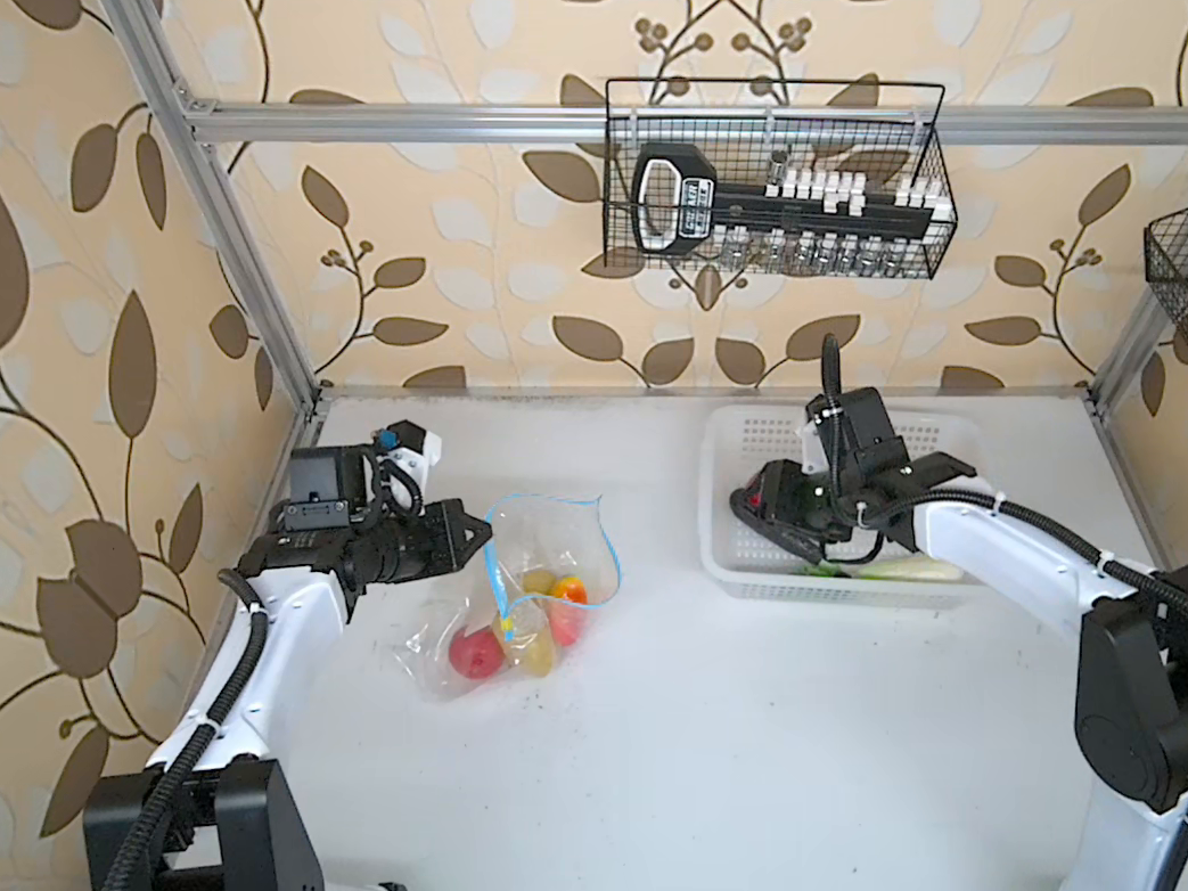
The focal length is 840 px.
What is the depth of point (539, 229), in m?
1.040
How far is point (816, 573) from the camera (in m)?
0.945
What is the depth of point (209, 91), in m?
0.924
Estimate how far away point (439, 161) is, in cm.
98.7
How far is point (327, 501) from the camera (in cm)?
66.5
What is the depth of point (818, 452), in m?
0.763
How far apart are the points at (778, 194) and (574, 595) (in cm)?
47.7
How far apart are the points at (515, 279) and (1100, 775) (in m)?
0.869
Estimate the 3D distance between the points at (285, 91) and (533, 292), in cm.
36.4
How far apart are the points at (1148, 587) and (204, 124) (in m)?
1.014
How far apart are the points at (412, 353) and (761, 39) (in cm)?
63.2
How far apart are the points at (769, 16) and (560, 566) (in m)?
0.635
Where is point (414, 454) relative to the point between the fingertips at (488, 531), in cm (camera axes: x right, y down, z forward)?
-5.3, -7.7, -7.8
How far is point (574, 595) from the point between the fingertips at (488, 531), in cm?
13.9
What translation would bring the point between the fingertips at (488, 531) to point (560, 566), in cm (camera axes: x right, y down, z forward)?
6.0, 5.0, 13.3
